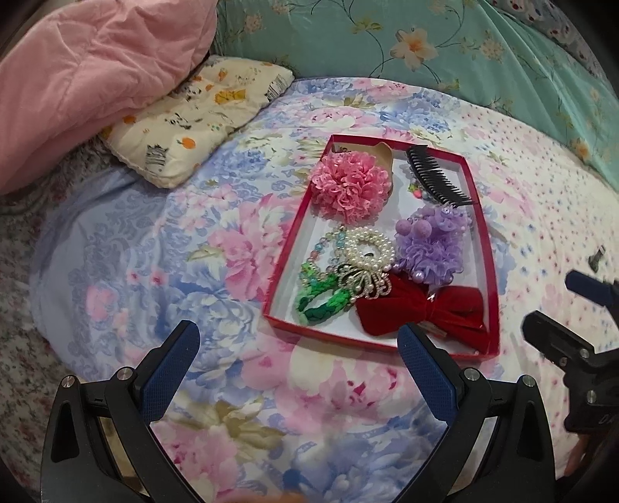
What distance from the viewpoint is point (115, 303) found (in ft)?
0.732

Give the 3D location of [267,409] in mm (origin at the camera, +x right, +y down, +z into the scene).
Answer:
(-27, 134, 175)

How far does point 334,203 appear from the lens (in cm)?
25.9

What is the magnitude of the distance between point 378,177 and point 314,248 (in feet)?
0.340

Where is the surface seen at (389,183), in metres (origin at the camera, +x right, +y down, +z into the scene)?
(0.099, -0.078, 0.241)

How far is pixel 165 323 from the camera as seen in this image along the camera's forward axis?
0.709 ft

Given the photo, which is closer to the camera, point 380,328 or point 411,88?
point 380,328

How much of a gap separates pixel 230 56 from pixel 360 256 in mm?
657

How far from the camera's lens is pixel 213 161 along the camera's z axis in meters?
0.377

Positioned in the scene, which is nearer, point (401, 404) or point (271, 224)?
point (401, 404)

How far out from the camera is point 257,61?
1.516 ft

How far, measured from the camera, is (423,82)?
0.386m

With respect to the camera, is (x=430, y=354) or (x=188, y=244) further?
(x=188, y=244)

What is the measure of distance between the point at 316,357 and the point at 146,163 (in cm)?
38.6

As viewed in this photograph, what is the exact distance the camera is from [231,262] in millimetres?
255

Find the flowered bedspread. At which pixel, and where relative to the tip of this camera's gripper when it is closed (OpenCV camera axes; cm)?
[154, 251], offset (-18.3, -3.9, 13.5)

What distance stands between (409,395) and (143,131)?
20.51 inches

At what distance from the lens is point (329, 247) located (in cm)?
25.2
